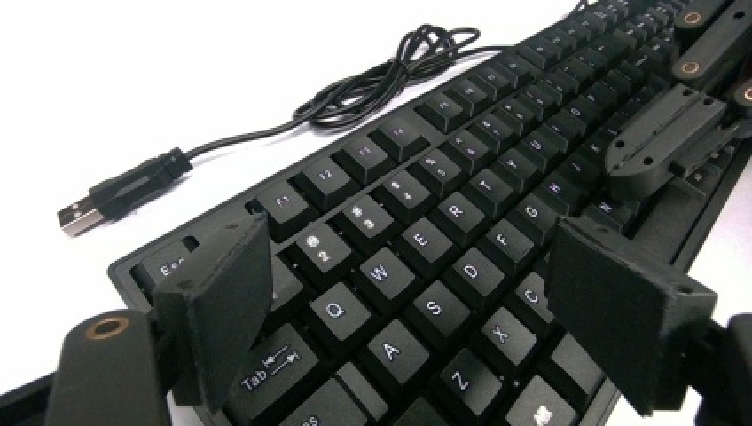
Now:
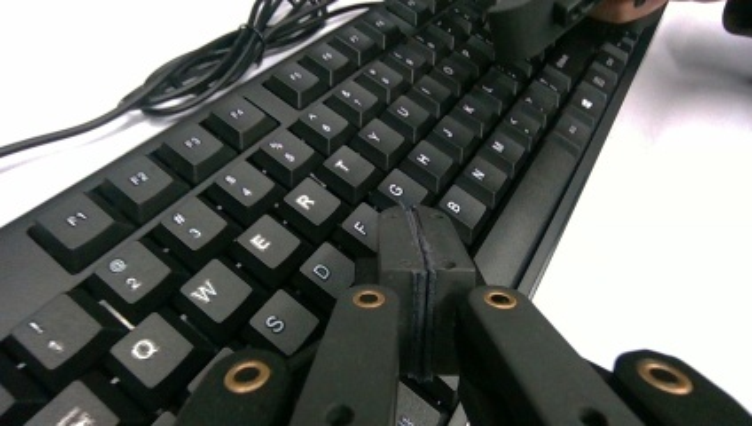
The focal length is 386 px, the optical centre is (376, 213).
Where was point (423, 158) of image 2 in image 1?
[554, 187]
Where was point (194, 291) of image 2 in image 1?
[370, 271]
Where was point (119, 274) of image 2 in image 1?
[314, 247]
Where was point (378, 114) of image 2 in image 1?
[514, 144]
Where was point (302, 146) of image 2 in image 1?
[451, 164]
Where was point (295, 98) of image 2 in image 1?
[442, 124]
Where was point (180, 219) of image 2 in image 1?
[357, 211]
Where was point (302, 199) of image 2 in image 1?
[453, 209]
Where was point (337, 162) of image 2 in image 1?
[481, 181]
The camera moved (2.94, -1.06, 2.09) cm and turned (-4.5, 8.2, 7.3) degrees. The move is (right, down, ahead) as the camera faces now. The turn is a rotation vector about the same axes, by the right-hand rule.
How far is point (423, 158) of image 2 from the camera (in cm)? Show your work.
Same point in image 1: (554, 187)
Lens distortion: small
Without the rotation = (554, 187) rotated by (4.5, -8.2, -7.3) degrees = (486, 140)
Parallax in x = 486 - 423 = 63 px
Pixels from centre = 486 - 376 = 110 px
Depth = (focal length * move right - pixels from centre * move ahead) / parallax = (386 * 2.94 - 110 * 2.09) / 63 = (1134.84 - 229.9) / 63 = 904.94 / 63 = 14.4 cm
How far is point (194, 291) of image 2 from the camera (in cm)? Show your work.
Same point in image 1: (370, 271)
Lens distortion: small
Without the rotation = (370, 271) rotated by (4.5, -8.2, -7.3) degrees = (320, 245)
Parallax in x = 320 - 194 = 126 px
Pixels from centre = 320 - 376 = -56 px
Depth = (focal length * move right - pixels from centre * move ahead) / parallax = (386 * 2.94 - (-56) * 2.09) / 126 = (1134.84 - (-117.04)) / 126 = 1251.88 / 126 = 9.9 cm
